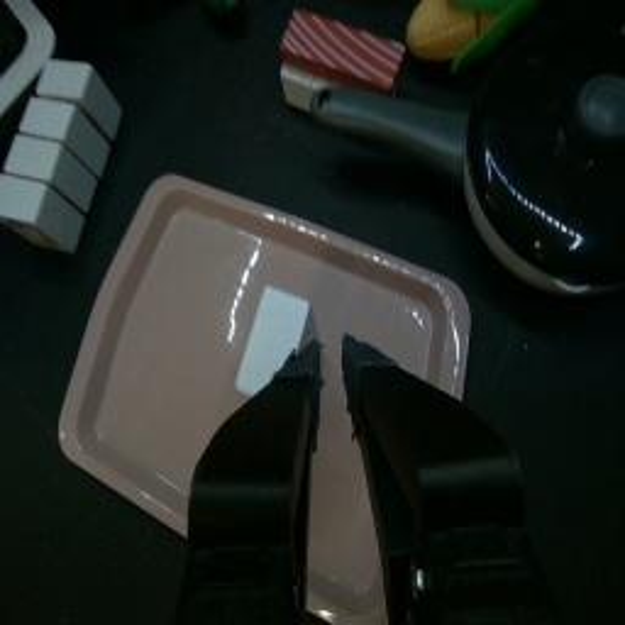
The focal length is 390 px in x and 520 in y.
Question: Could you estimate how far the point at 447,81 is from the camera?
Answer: Depth: 25.3 centimeters.

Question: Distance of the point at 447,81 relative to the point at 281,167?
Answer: 11.8 centimeters or so.

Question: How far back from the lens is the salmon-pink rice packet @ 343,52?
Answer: Roughly 23.4 centimeters.

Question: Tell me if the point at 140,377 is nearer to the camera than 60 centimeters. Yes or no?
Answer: yes

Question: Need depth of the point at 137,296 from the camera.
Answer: Somewhere near 25.1 centimeters.

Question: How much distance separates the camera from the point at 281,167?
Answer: Roughly 25.9 centimeters.

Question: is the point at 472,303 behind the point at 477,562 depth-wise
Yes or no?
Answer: yes

